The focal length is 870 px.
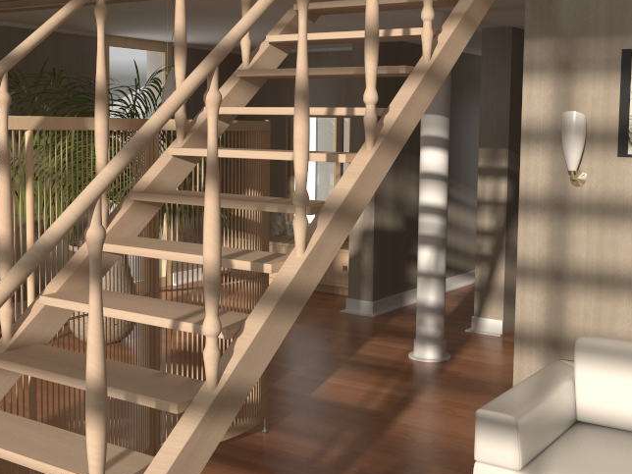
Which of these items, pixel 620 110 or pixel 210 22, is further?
pixel 210 22

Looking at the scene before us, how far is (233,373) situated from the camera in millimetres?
2551

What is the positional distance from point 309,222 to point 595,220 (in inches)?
206

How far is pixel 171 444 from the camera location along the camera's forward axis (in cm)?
243

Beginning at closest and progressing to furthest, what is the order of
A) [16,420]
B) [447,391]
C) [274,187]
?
[16,420] → [447,391] → [274,187]

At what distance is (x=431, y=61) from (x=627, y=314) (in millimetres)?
1566

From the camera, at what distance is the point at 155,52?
8379 mm

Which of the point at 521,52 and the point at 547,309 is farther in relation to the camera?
the point at 521,52

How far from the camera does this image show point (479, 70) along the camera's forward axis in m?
8.90

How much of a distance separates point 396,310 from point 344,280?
2.40 feet

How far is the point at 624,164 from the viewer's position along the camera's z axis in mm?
3941

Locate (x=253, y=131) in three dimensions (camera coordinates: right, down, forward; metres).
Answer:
(-0.30, -0.52, 4.25)

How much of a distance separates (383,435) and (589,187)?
1687 mm

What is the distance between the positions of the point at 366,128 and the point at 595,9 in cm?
154

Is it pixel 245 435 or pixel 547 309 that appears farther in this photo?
pixel 245 435

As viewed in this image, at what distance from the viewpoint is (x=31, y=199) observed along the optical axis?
3.24m

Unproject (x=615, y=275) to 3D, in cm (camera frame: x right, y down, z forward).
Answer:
(140, 18, 402)

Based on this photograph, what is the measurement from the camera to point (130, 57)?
8128 mm

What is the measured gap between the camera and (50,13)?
20.8 feet

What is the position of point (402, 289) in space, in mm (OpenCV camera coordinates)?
(792, 480, 7919)

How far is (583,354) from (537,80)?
134cm

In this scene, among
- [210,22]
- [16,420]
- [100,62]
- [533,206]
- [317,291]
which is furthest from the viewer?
[317,291]

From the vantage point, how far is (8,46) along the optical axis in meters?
7.05
